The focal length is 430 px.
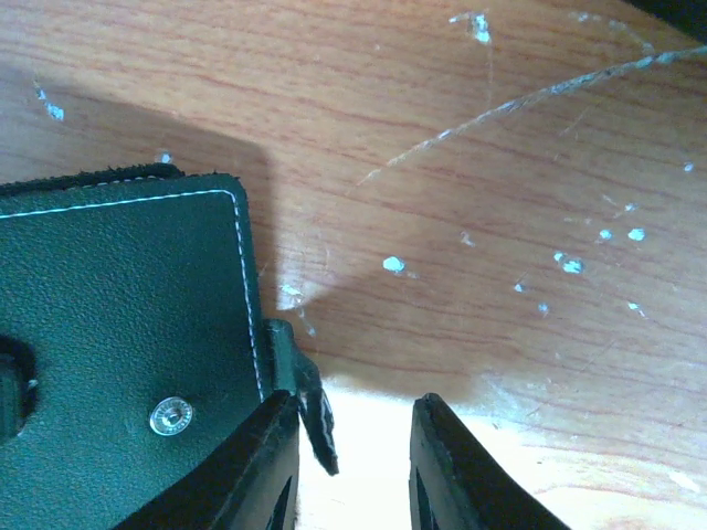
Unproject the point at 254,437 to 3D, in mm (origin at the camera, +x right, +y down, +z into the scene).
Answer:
(-16, 28, 68)

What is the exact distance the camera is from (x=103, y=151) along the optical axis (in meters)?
0.11

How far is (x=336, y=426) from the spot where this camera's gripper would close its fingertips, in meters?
0.03

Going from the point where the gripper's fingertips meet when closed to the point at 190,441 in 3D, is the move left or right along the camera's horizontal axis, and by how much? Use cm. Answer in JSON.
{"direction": "left", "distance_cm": 3.9}

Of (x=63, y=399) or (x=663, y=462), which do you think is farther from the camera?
(x=663, y=462)

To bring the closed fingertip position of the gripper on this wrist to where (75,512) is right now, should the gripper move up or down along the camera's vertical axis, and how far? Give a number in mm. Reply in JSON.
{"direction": "down", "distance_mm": 21}

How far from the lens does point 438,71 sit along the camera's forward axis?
96 millimetres

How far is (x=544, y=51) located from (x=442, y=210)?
4.0 centimetres

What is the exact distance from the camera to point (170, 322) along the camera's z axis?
3.69 inches

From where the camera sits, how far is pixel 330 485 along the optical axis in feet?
0.40

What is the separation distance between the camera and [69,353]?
8.6 cm

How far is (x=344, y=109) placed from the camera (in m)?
0.10

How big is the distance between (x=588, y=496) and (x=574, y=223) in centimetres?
7.2

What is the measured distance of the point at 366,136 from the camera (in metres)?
0.10

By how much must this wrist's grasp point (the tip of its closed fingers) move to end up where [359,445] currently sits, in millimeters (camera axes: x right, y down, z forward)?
(0, 17, 22)

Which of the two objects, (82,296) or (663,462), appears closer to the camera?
(82,296)

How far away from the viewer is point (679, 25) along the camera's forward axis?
0.09 meters

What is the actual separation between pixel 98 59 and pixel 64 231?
1.99 inches

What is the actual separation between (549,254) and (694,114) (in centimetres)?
4.1

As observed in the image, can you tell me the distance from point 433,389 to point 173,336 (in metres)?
0.06

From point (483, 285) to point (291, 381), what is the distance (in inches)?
2.06

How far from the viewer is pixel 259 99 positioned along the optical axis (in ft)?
0.34

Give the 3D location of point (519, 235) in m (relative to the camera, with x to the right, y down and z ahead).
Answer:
(0.039, -0.006, 0.101)

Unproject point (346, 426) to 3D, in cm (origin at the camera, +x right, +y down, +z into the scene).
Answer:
(-0.2, 4.4, 11.7)
